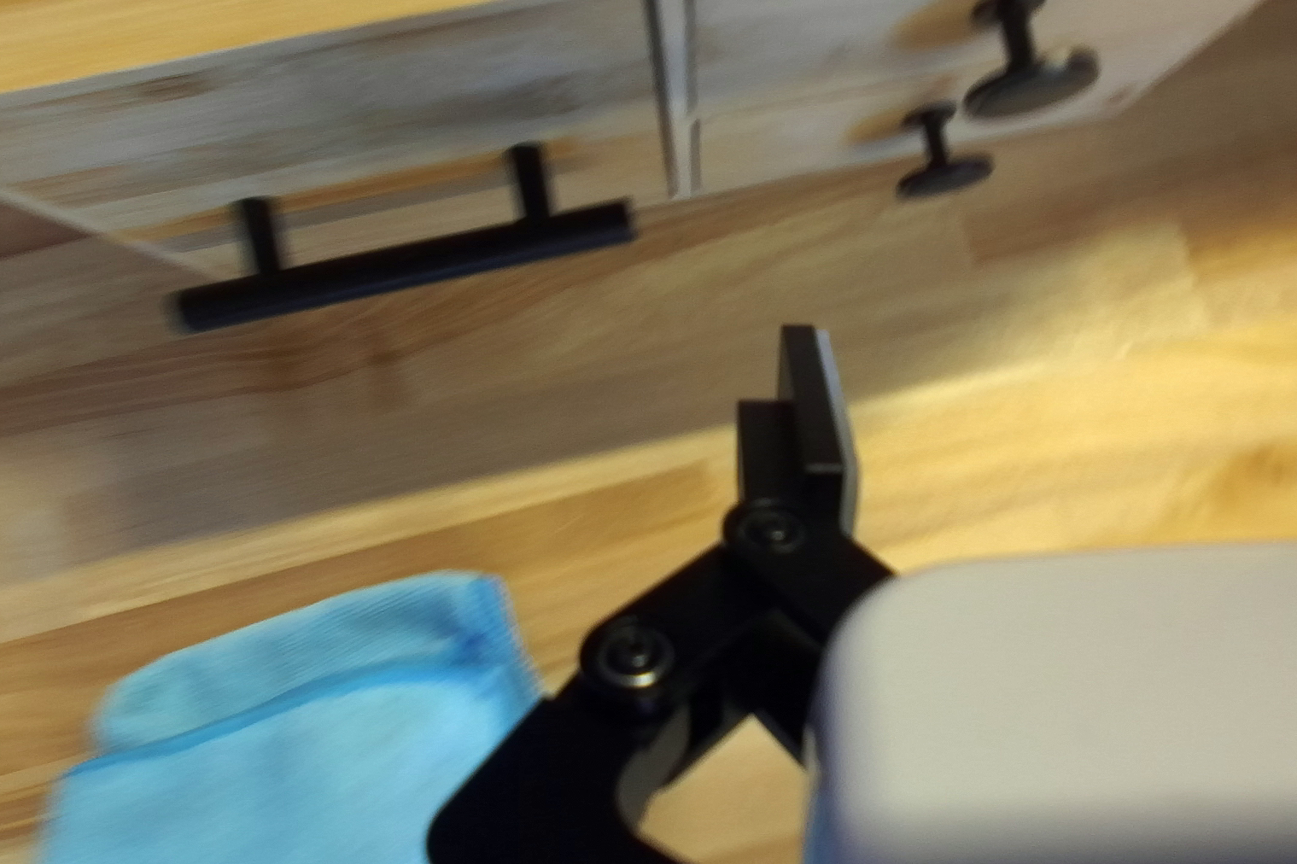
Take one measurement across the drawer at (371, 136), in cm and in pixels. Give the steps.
Physical size ≈ 15.7 cm
Edge pixels: (9, 198), (655, 89)
Apparent size = √((655 - 9)² + (198 - 89)²) = 655 px
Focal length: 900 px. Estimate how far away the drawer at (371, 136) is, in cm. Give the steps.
Distance = focal length × physical size / apparent size = 900 × 15.7 / 655 = 21.6 cm
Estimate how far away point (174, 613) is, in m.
0.325
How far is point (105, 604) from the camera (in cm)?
32.5
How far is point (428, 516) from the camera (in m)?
0.327
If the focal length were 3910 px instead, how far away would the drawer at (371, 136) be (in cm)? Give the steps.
Distance = focal length × physical size / apparent size = 3910 × 15.7 / 655 = 93.7 cm
